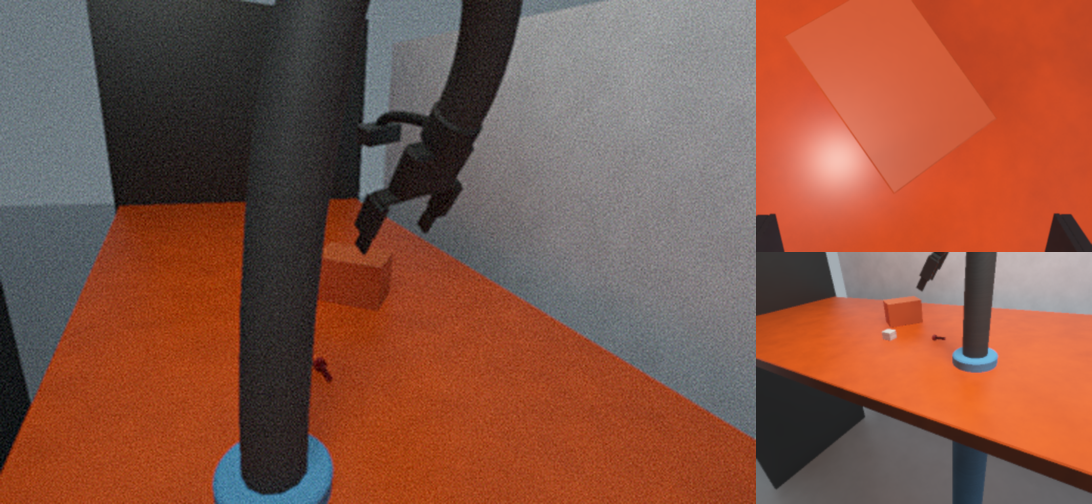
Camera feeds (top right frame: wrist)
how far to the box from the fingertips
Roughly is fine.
86 mm
